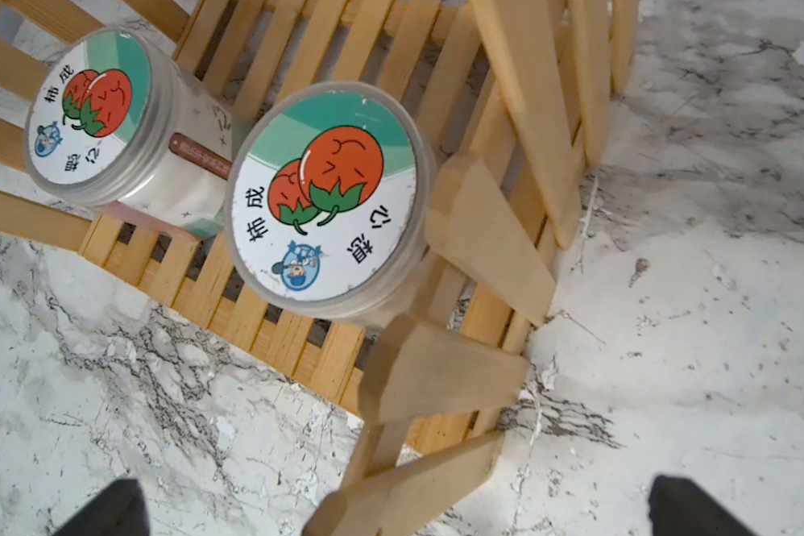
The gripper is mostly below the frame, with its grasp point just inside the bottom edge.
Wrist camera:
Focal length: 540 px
Prompt: Along the gripper's forward direction, how far do the fingertips have left to the jar at (335, 162) (cm)?
Response: 12.1 cm

Prompt: Up or down from the gripper's aim in the wrist cam: how far to the jar at (335, 162) (cm)?
Response: 1.3 cm up

Prompt: How far to the side of the end effector does the jar at (335, 162) lie (cm)?
Response: 2.0 cm to the left

